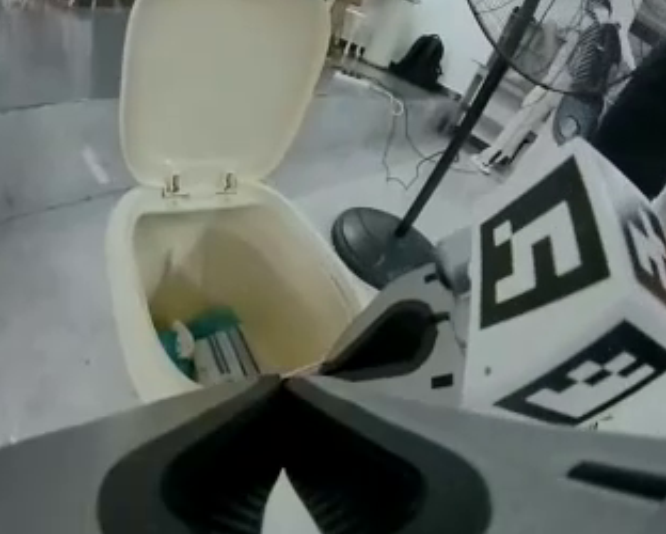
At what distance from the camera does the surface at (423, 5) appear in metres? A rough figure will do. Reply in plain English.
Maybe 2.61 m.
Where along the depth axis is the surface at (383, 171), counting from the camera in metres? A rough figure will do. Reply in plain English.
1.66 m.
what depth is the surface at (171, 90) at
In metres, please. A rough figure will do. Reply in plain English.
Close to 0.25 m.
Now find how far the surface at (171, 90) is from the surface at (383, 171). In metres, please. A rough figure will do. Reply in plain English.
Straight line: 1.51 m.
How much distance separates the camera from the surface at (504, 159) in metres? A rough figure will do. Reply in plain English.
2.43 m or so.
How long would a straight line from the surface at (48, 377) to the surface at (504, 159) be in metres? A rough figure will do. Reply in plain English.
roughly 2.97 m
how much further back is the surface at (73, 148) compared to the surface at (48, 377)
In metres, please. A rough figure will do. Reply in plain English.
It's 0.16 m deeper.
